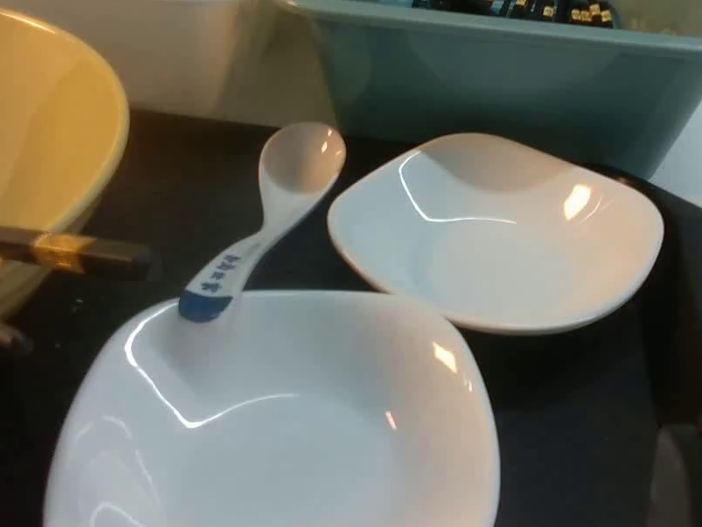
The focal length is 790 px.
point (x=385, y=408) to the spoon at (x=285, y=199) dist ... 14 cm.
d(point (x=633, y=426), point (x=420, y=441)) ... 8 cm.
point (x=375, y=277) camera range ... 31 cm.
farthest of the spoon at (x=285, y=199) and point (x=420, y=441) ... The spoon at (x=285, y=199).
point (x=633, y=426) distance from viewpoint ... 28 cm.
